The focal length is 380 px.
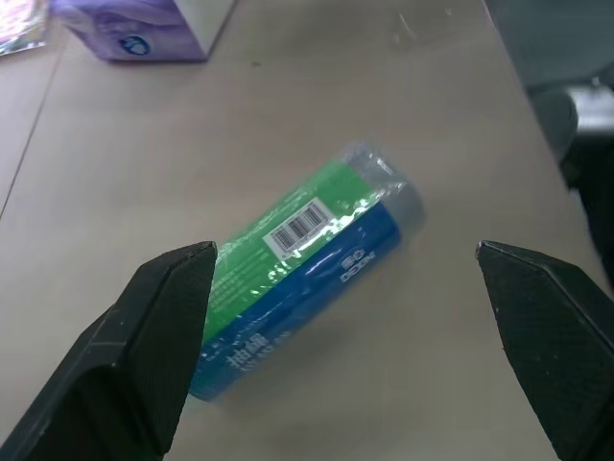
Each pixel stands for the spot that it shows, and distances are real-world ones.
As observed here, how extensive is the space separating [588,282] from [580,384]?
1.9 cm

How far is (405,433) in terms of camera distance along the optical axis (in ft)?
0.46

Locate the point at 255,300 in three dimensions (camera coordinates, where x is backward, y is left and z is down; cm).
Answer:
(-15.2, 2.1, 2.7)

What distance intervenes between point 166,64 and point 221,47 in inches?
1.70

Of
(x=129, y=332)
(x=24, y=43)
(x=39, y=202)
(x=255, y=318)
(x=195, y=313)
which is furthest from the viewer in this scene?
(x=24, y=43)

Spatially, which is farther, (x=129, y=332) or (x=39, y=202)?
(x=39, y=202)

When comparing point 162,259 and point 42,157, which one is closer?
point 162,259

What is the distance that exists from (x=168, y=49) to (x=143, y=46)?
0.02 meters

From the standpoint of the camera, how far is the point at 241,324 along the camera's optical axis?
5.94 inches

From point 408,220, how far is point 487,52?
132 millimetres

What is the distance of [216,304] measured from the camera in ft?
0.50

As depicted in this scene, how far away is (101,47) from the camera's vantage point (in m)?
0.29

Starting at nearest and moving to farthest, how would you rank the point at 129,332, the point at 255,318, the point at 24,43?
the point at 129,332, the point at 255,318, the point at 24,43

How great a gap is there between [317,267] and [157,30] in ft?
0.74

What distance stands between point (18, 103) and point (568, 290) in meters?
0.38

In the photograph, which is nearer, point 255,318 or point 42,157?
point 255,318

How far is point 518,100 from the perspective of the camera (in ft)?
0.68

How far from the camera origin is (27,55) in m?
0.33

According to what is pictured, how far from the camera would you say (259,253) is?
0.16 metres

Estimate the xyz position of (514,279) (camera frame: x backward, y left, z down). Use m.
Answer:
(-0.082, -0.045, 0.010)

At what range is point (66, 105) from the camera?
283 mm

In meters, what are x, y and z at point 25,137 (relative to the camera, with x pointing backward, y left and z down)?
(-0.280, 0.211, -0.071)

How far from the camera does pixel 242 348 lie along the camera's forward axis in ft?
0.50
